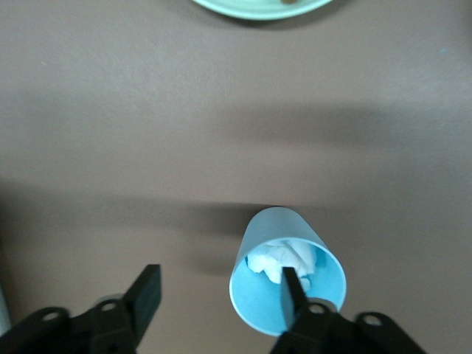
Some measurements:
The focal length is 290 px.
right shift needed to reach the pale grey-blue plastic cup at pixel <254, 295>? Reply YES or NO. YES
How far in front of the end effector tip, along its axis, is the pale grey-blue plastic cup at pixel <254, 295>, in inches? 1.8 inches
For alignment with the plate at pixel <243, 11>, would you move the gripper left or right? Right
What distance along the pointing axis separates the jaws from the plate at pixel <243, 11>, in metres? 0.055 metres
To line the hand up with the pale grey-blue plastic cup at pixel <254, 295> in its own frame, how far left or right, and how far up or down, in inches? 0.9 inches to the right, 1.1 inches down
